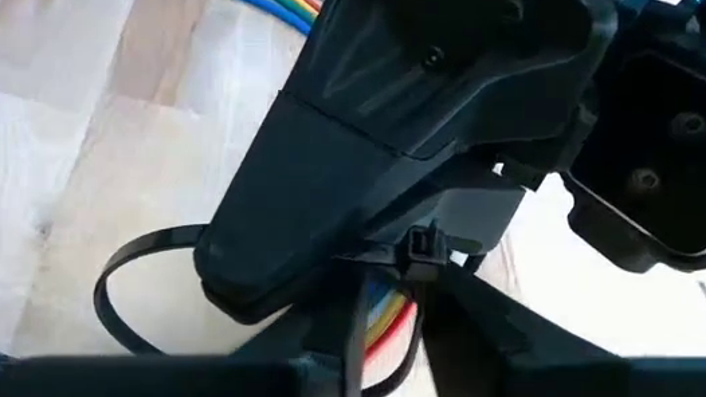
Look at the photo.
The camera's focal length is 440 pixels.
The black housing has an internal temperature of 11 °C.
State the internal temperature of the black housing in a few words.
11 °C

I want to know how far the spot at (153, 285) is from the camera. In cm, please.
15.2 cm

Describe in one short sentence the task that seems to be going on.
A black cable tie seems to be getting fastened around a black housing and a bundle of coloured wires.

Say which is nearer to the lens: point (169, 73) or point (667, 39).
Point (667, 39)

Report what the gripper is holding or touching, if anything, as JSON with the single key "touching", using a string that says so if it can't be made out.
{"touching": "unclear, but the gripper is close to a black strap and coloured wires"}

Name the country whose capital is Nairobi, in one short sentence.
Nairobi is the capital of Kenya.

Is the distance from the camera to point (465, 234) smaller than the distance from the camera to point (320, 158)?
No

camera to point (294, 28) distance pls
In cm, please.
23.6 cm

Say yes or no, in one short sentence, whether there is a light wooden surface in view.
Yes, a light wooden surface is in view.

